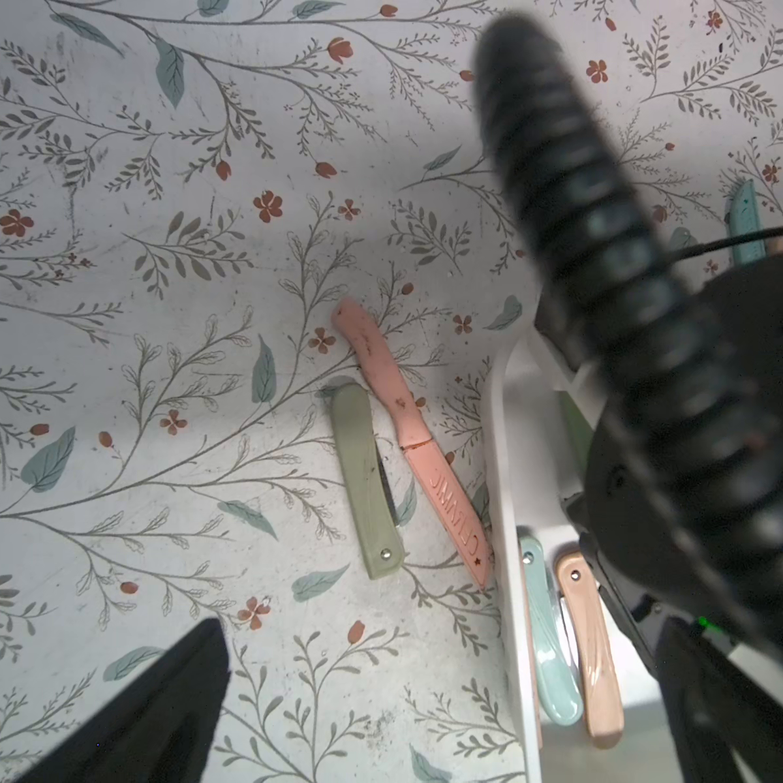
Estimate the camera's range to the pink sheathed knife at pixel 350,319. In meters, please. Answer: 0.243 m
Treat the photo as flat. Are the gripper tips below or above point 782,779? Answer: above
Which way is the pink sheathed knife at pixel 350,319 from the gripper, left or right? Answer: left
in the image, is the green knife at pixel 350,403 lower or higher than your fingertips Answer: higher
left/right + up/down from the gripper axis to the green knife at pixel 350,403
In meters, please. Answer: 0.048 m to the left, 0.026 m down
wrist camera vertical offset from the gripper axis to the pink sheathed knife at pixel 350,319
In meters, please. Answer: 0.011 m up
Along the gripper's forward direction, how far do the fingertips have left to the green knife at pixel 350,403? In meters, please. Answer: 0.149 m
